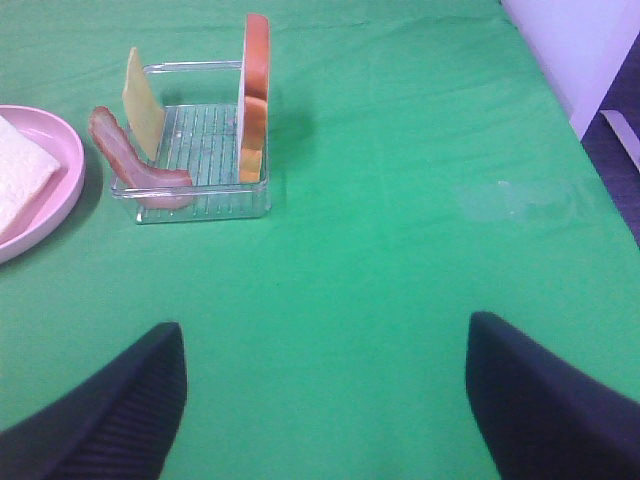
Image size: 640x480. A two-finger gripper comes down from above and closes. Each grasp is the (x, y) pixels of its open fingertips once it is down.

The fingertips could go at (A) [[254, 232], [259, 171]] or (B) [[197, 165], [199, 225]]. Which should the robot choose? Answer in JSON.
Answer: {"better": "B", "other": "off_balance"}

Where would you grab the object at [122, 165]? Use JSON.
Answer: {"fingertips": [[164, 229], [177, 167]]}

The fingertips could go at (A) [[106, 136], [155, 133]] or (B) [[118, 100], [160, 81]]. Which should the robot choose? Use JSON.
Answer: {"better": "B", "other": "blocked"}

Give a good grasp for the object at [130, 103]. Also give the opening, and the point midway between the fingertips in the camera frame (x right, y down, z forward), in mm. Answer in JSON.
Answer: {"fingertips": [[115, 96], [160, 95]], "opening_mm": 44, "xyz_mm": [-181, -126, 501]}

